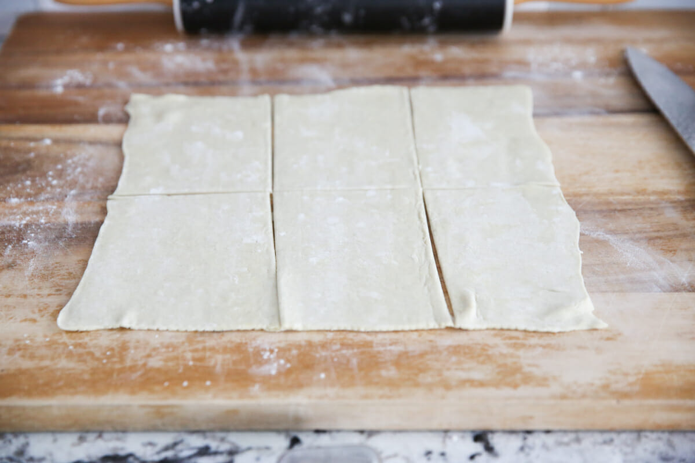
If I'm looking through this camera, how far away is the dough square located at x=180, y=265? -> Close to 54.7 centimetres.
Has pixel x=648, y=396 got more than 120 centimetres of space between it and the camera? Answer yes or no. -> no
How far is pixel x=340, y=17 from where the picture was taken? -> Pixel x=340, y=17 sits about 71.3 centimetres away.
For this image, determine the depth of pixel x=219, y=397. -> Estimated at 50.1 centimetres.
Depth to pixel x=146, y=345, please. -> Roughly 52.0 centimetres.
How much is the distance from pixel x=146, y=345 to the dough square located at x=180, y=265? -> They're about 5.3 centimetres apart.
